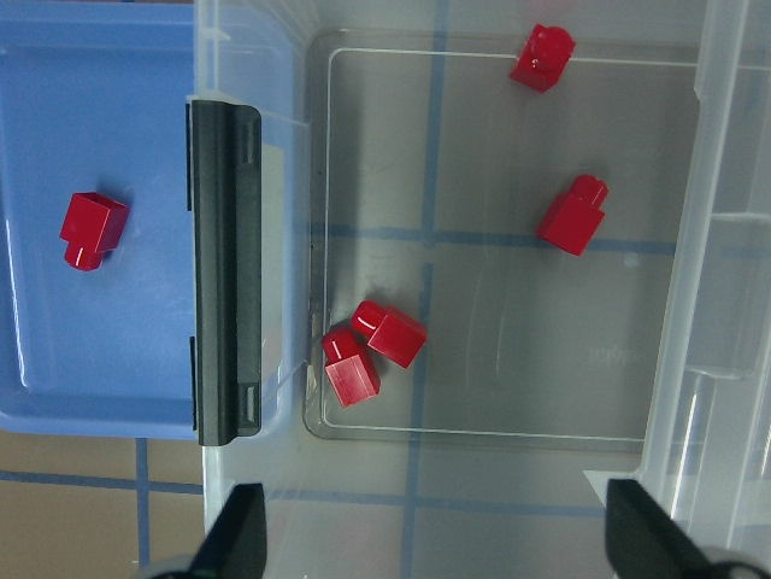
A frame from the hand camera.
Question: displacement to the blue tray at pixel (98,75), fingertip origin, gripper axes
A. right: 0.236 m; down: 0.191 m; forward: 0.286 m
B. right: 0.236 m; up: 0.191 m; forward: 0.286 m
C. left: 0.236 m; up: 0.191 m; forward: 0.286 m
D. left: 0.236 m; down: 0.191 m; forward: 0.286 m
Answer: C.

